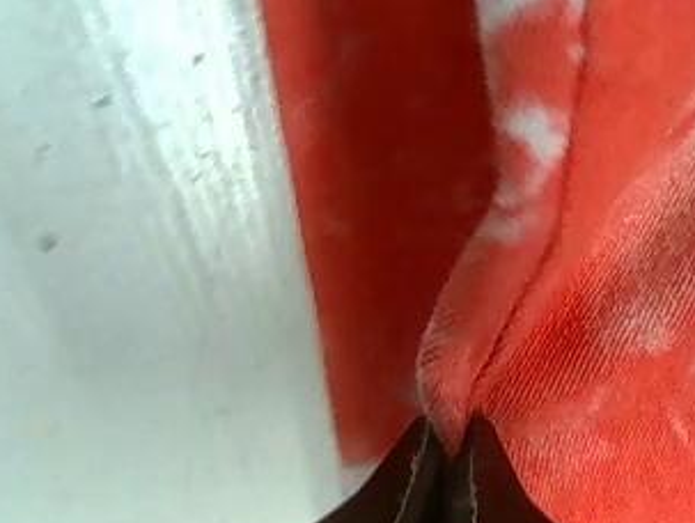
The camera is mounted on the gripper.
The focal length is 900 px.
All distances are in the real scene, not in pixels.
range point (576, 319) to point (317, 209) = 1.9 inches.
range to point (576, 319) = 5.4 inches.
point (641, 56) distance from lens = 4.8 inches.
point (629, 221) distance to camera = 5.2 inches.
